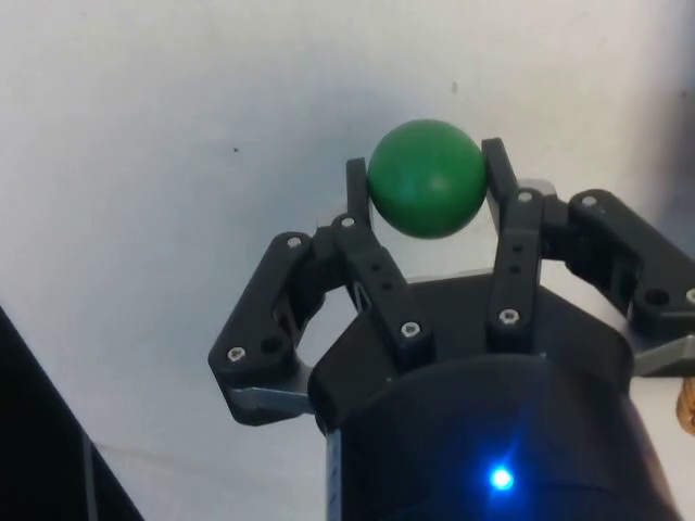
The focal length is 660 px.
The estimated depth of pixel (349, 319) from the camera is 41.8 centimeters.
As far as I can tell, pixel (343, 34) is 29.8 centimeters from the camera.
From the viewpoint of this photo, pixel (101, 20) is 29.9 centimeters away.
Between pixel (349, 319) and pixel (188, 198), the distance is 12.6 centimeters.
The z-distance from the camera to pixel (148, 404) is 49.1 centimeters.
Measured point to point, pixel (20, 381) and pixel (148, 404) are 9.1 centimeters apart.
Checking pixel (166, 36) against pixel (20, 381), the farther from the camera turns out to be pixel (20, 381).
